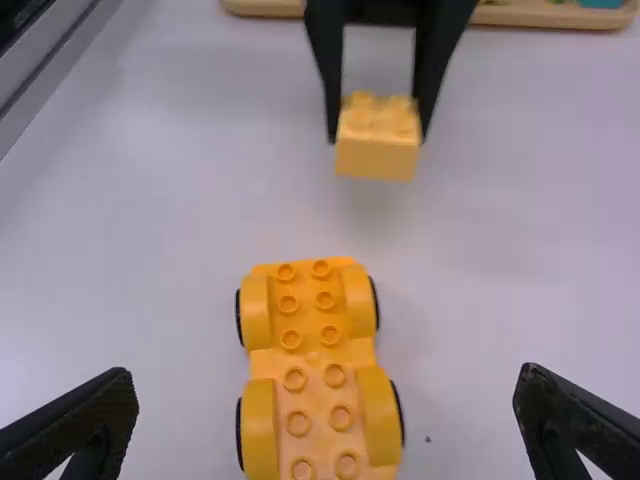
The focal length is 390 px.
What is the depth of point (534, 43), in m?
0.329
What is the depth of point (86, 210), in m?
0.227
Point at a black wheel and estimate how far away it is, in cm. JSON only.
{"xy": [238, 405], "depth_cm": 14.9}
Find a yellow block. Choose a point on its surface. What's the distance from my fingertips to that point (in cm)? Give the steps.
Where the fingertips would meet: pixel (324, 388), depth: about 9.5 cm
Yellow block: pixel (378, 142), depth: about 14.5 cm
Ahead = object depth - fingertip depth = 14.5 - 9.5 = 5.0 cm
Right of the fingertips: about 2.0 cm
Down from the fingertips: about -7.3 cm
Straight-line distance = sqrt(ahead^2 + right^2 + down^2) = sqrt(5.0^2 + 2.0^2 + (-7.3)^2) = 9.1 cm
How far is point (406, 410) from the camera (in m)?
0.166
